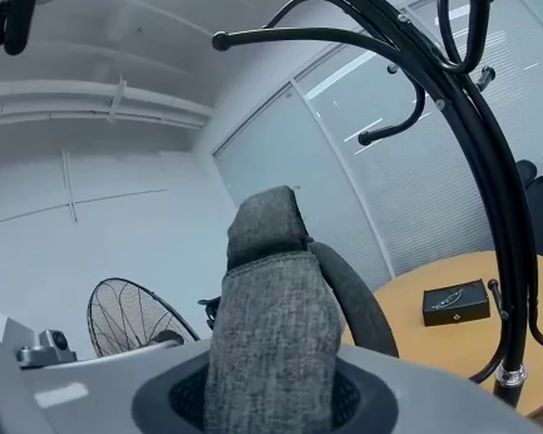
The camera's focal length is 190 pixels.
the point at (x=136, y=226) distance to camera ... 1.33 m
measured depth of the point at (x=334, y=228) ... 1.45 m
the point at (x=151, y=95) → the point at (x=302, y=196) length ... 1.51 m
